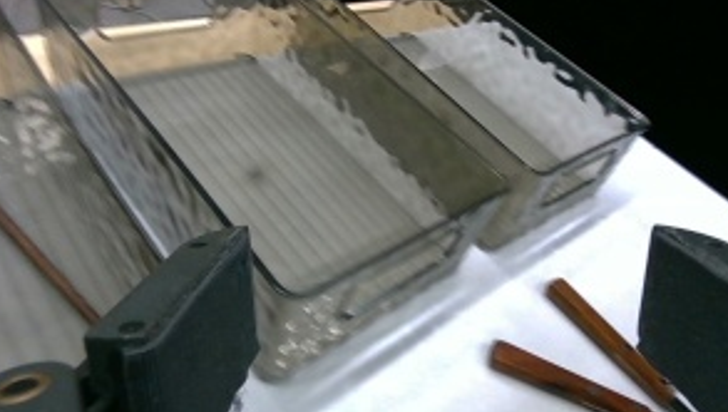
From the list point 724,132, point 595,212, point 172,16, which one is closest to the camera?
point 172,16

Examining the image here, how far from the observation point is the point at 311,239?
13.11 inches

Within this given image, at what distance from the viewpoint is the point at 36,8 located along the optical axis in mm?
330

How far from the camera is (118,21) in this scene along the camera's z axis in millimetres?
370

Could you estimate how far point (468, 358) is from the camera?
0.30 meters

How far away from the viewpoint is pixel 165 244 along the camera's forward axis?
0.30m

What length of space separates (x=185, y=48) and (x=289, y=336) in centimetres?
27.4

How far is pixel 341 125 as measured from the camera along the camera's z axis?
0.40 meters

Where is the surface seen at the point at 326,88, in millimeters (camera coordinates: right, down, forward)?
(-26, -86, 399)

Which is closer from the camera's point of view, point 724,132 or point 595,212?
point 595,212

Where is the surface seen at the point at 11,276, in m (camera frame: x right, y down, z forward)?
(-0.168, 0.034, 0.271)

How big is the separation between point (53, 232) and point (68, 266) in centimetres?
2.5

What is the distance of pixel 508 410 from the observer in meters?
0.28

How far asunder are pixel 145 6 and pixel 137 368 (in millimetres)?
365

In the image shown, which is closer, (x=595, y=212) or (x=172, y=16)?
(x=172, y=16)

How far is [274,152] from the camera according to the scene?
0.38 meters

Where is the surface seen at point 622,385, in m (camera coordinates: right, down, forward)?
(0.157, 0.109, 0.311)

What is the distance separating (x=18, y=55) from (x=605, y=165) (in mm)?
375

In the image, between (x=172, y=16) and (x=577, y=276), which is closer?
(x=577, y=276)

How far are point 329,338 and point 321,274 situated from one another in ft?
0.18

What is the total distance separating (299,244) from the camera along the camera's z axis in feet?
1.07

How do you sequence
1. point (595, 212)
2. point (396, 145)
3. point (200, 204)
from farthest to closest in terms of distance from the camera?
point (595, 212) → point (396, 145) → point (200, 204)

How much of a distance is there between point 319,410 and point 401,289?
73mm
